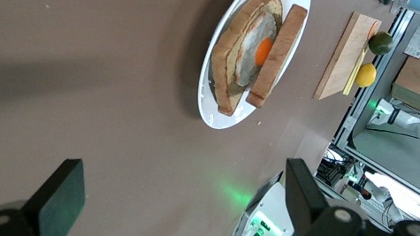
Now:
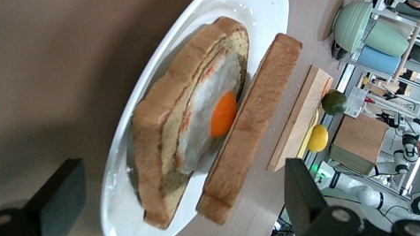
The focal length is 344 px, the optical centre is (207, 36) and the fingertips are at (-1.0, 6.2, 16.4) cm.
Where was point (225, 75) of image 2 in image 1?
[263, 28]
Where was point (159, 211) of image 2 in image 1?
[226, 105]
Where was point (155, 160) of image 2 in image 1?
[223, 75]
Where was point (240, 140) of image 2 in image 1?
[269, 65]
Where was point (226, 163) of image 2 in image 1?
[261, 77]
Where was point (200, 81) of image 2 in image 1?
[247, 33]
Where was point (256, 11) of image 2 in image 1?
out of view
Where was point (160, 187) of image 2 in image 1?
[226, 91]
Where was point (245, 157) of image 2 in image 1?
[272, 74]
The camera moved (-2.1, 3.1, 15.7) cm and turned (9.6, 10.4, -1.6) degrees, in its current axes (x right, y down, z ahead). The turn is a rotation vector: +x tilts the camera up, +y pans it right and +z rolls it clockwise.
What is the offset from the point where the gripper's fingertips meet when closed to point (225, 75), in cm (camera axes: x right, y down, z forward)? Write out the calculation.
Same point in image 1: (263, 28)
Lens distortion: small
Without the rotation = (263, 28) rotated by (-9.6, -10.4, 1.6) degrees = (200, 87)
Disparity in x = 200 - 225 = -25 px
Pixels from centre = 200 - 207 = -7 px
Depth = (focal length * move right - pixels from centre * move ahead) / disparity = (344 * (-2.1) - (-7) * 15.7) / (-25) = (-722.4 - (-109.9)) / (-25) = -612.5 / (-25) = 24.5 cm
Right of the camera = (x - centre x) * depth / focal length = (225 - 207) * 24.5 / 344 = 1.3 cm
Down from the camera = (y - centre y) * depth / focal length = (75 - 36) * 24.5 / 344 = 2.8 cm
From the fingertips = (right, down, depth) - fingertips = (1.3, 2.8, 24.5) - (-1.0, 6.2, 16.4) = (2.3, -3.4, 8.1) cm
Would the fingertips close on that exact spot? no
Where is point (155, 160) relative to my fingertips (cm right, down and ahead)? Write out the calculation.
Same point in image 1: (223, 75)
Lens distortion: small
Without the rotation = (223, 75) rotated by (-9.6, -10.4, 1.6) degrees = (158, 135)
Disparity in y = 135 - 160 = -25 px
Pixels from centre = 135 - 36 = 99 px
Depth = (focal length * move down - pixels from centre * move ahead) / disparity = (344 * 3.1 - 99 * 15.7) / (-25) = (1066.4 - 1554.3) / (-25) = -487.9 / (-25) = 19.5 cm
Right of the camera = (x - centre x) * depth / focal length = (155 - 207) * 19.5 / 344 = -2.9 cm
Down from the camera = (y - centre y) * depth / focal length = (160 - 36) * 19.5 / 344 = 7.0 cm
From the fingertips = (right, down, depth) - fingertips = (-2.9, 7.0, 19.5) - (-1.0, 6.2, 16.4) = (-1.9, 0.8, 3.1) cm
Would the fingertips close on that exact spot? no
